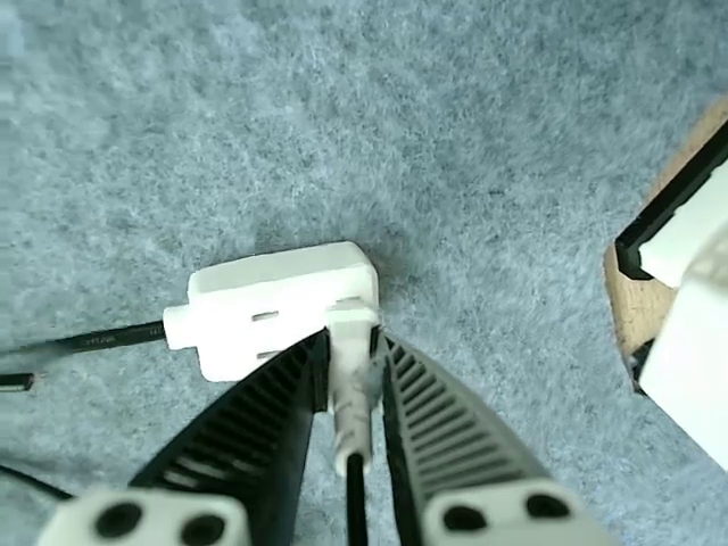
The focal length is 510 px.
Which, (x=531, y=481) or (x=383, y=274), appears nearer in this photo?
(x=531, y=481)

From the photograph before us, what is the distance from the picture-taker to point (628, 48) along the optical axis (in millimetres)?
141

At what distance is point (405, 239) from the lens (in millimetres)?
153

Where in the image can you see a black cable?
(102, 337)

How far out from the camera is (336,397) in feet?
0.395

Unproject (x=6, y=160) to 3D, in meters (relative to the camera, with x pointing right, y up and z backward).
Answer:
(-0.085, 0.027, -0.123)

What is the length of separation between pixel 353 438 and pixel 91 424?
0.094m

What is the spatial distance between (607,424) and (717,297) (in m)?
0.079

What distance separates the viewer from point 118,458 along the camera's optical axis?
0.547 ft

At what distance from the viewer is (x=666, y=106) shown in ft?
0.493

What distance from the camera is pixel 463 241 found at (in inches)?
6.18

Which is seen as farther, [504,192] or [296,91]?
[504,192]

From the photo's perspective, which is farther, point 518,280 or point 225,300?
point 518,280

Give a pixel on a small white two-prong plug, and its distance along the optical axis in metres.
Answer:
[350, 381], 0.121 metres

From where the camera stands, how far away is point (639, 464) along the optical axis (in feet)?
0.726

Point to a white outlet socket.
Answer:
(272, 308)

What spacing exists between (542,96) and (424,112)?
0.110 ft

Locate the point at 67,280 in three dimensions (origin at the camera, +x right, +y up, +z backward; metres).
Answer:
(-0.079, -0.002, -0.138)

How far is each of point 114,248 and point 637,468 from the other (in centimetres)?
22.2

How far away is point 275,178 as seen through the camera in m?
0.137
